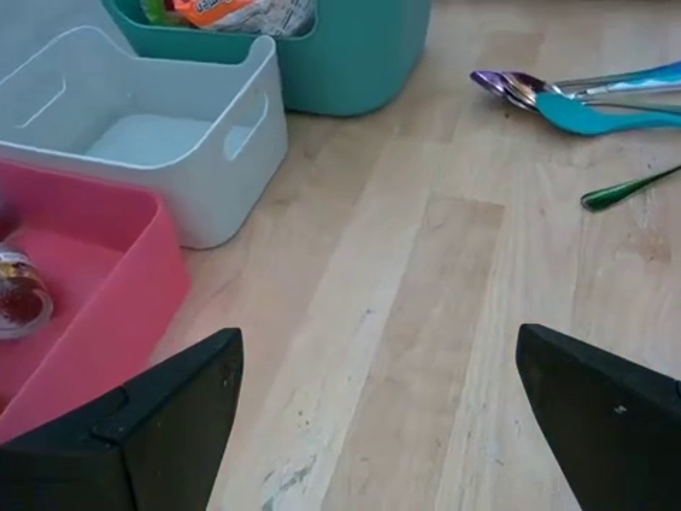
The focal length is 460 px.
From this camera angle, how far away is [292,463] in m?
0.218

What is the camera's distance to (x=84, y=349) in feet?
0.698

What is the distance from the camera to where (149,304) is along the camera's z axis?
0.252m

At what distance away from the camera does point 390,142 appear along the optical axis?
0.349 m

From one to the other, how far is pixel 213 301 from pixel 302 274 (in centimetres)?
5.7

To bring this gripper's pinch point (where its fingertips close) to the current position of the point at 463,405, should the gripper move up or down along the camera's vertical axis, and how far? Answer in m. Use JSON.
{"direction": "down", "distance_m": 0.053}

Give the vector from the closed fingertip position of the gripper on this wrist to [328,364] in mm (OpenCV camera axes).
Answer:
(-15, 38, 137)

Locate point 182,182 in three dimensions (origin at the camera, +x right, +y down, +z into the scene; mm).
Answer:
(-86, -40, 249)

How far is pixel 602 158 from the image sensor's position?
1.018 ft

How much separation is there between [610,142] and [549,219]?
0.086 m

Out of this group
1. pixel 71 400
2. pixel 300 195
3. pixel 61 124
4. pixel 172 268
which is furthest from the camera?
pixel 61 124

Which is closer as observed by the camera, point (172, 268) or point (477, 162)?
point (172, 268)

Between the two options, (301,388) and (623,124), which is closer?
(301,388)

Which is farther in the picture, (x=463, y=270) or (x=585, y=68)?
(x=585, y=68)

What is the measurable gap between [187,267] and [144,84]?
0.603 feet

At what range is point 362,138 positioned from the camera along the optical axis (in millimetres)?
355

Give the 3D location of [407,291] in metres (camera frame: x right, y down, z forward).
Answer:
(0.039, 0.021, 0.267)

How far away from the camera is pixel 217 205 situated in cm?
28.1

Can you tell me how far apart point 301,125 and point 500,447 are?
0.904ft

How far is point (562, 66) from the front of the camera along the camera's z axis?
378 millimetres

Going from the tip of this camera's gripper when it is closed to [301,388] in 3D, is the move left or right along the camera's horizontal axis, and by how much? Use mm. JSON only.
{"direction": "left", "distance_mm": 29}

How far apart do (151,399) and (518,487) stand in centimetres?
18.6

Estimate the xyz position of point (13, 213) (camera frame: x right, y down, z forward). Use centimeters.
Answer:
(-24.3, -3.1, 33.4)

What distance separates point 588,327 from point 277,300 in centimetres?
17.1

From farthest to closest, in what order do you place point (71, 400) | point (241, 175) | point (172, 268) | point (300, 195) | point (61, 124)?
point (61, 124) → point (300, 195) → point (241, 175) → point (172, 268) → point (71, 400)

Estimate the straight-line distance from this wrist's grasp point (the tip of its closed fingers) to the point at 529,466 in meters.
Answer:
0.142

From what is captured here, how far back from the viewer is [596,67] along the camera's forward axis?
37.1cm
